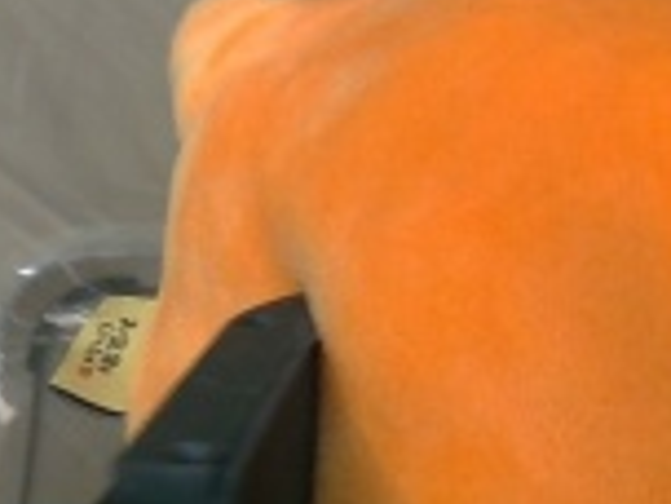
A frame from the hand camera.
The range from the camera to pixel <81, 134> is 0.271 m.
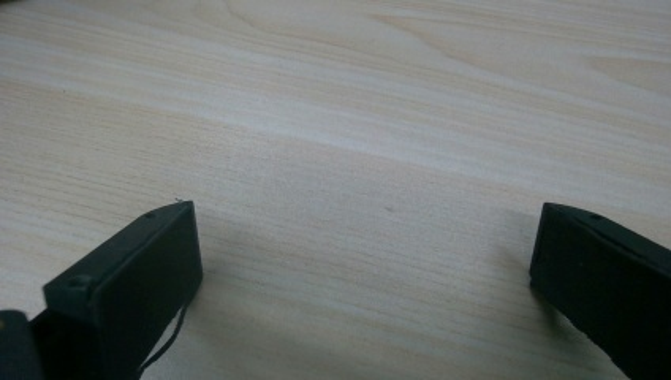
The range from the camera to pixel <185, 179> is 0.114 m.
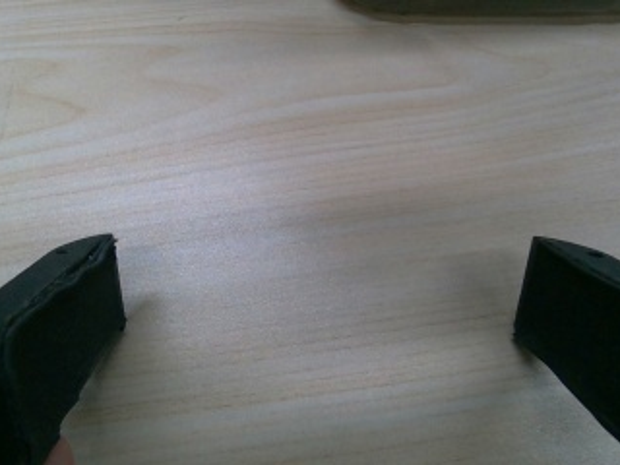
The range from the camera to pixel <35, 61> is 0.130 m.
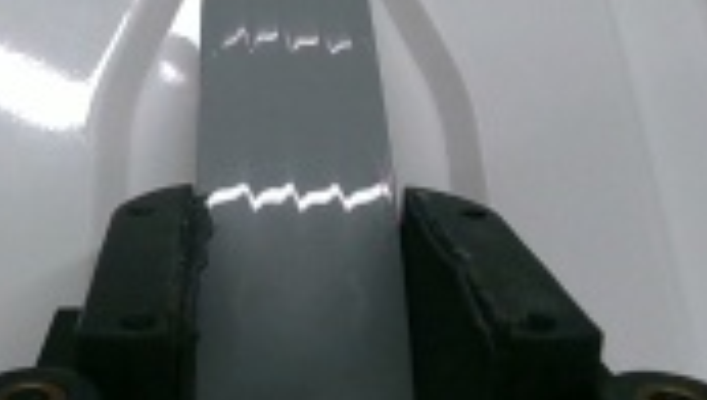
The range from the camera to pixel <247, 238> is 0.098 m.
